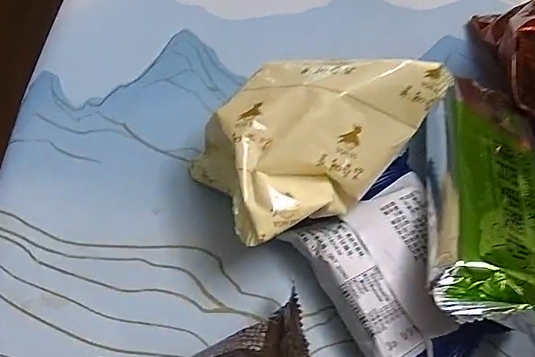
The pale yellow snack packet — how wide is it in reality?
6.5 centimeters
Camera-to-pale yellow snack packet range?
Close to 16.2 centimeters.
